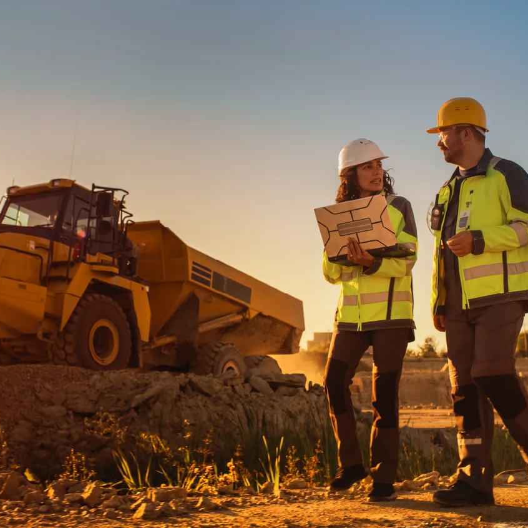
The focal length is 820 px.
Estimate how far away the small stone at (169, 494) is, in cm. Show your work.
Edges: (146, 494), (187, 493)
Physical span ≈ 22.7 cm
Span in pixels = √((187 - 146)² + (494 - 493)²) = 41 px
Distance = focal length × physical span / span in pixels = 820 × 22.7 / 41 = 454.0 cm
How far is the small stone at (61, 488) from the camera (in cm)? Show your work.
Edges: (49, 498), (70, 478)
Physical span ≈ 17.5 cm
Span in pixels = √((70 - 49)² + (498 - 478)²) = 29 px
Distance = focal length × physical span / span in pixels = 820 × 17.5 / 29 = 494.8 cm
